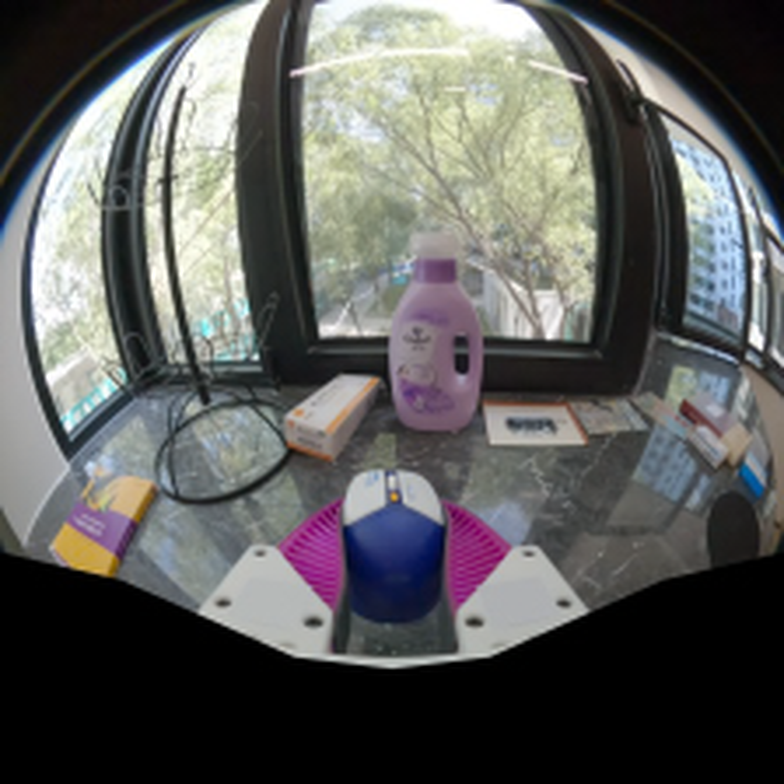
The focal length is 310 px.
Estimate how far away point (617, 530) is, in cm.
24.6
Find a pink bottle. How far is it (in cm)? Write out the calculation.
Location: (428, 393)
Opposite edges: (393, 332), (481, 332)
Span in the image = 481 - 393 = 88 px
True span: about 11.5 cm
Depth = focal length * true span / span in the image = 310 * 11.5 / 88 = 40.5 cm
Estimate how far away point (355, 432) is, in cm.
45.8
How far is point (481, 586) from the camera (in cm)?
8.0
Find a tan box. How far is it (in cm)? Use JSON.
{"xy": [323, 421], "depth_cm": 38.9}
